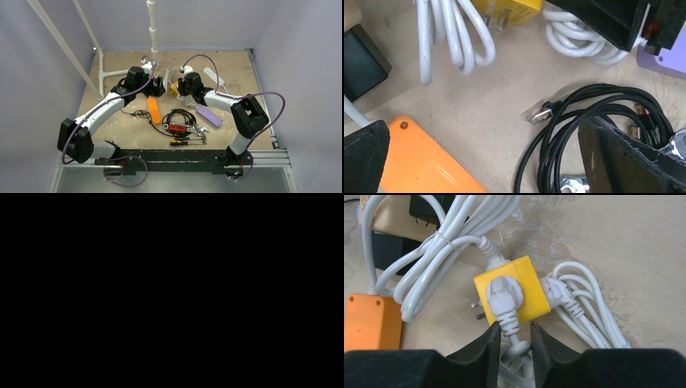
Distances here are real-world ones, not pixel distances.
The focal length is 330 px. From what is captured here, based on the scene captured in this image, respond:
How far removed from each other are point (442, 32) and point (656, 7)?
0.449ft

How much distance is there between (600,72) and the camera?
0.356 m

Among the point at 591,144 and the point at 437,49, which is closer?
the point at 591,144

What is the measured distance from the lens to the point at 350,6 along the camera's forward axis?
0.225 metres

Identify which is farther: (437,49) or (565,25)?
(437,49)

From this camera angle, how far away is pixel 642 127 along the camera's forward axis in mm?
357

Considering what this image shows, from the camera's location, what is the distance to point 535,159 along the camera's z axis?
1.083 ft

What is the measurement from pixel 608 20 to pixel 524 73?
11.4 cm

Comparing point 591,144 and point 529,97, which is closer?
point 591,144

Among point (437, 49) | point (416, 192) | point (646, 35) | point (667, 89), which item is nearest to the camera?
point (646, 35)

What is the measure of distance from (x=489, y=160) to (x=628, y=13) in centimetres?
18.1

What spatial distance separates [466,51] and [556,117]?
12.7cm

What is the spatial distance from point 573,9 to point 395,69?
6.32 inches

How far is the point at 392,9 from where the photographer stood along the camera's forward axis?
0.286 m

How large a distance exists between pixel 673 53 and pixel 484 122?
8.36 inches

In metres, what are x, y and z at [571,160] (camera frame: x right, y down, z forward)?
(0.057, 0.064, 0.343)

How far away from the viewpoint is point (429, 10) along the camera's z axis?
0.725 ft

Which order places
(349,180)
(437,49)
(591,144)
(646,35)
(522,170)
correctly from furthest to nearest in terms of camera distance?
1. (522,170)
2. (437,49)
3. (646,35)
4. (591,144)
5. (349,180)

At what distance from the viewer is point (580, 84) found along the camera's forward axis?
1.144 ft

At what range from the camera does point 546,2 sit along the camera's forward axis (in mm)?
275

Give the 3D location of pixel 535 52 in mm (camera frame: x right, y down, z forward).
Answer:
(20, -44, 332)

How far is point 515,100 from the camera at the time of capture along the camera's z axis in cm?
32.4

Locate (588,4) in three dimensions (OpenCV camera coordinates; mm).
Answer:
(52, -66, 232)
